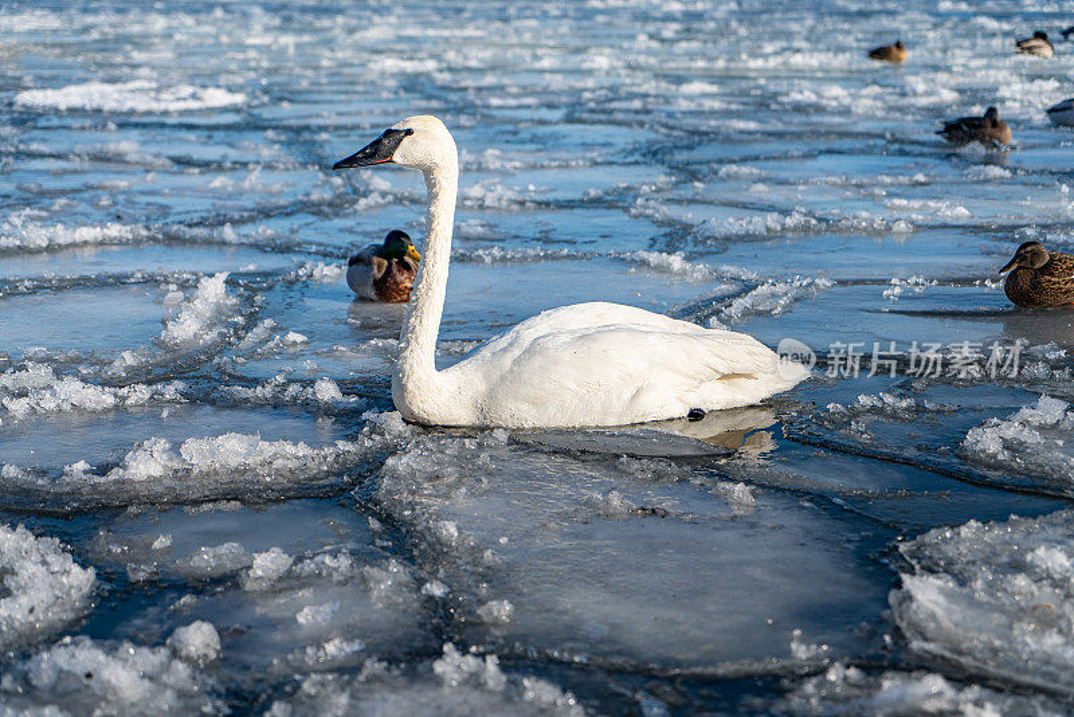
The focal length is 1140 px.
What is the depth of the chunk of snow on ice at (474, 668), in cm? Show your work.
Edges: (434, 661), (506, 682)
True size ≈ 18.9 cm
Size in the image = √((506 - 434)² + (682 - 661)²) = 75 px
Depth = focal length · true size / size in the image = 1140 · 18.9 / 75 = 287.3 cm
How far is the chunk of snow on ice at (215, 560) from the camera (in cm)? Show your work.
Edges: (178, 567), (251, 555)
True size ≈ 22.3 cm
Size in the image = √((251 - 178)² + (567 - 555)²) = 74 px
Depth = focal length · true size / size in the image = 1140 · 22.3 / 74 = 343.5 cm
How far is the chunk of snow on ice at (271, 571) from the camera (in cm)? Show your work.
Edges: (281, 549), (249, 591)
True size ≈ 15.8 cm
Size in the image = √((281 - 249)² + (591 - 549)²) = 53 px
Depth = focal length · true size / size in the image = 1140 · 15.8 / 53 = 339.8 cm
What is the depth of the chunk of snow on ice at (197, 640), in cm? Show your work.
Edges: (166, 642), (220, 642)
True size ≈ 14.1 cm
Size in the image = 220 - 166 = 54 px
Depth = focal length · true size / size in the image = 1140 · 14.1 / 54 = 297.7 cm
